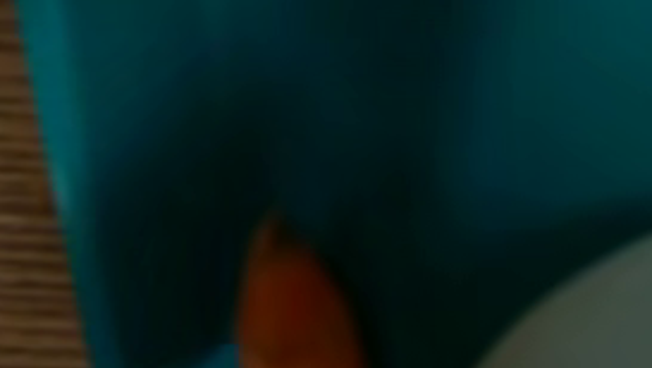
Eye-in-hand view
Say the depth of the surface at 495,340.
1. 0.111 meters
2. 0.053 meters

1. 0.111 meters

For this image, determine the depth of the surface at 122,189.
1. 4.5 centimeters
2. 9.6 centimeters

2. 9.6 centimeters

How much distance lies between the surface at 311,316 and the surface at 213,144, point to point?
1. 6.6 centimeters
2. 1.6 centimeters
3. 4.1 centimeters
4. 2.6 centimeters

4. 2.6 centimeters

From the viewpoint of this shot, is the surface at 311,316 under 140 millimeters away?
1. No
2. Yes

2. Yes

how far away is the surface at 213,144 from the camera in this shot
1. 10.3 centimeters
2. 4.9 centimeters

1. 10.3 centimeters

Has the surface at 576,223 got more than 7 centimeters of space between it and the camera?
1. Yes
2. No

1. Yes

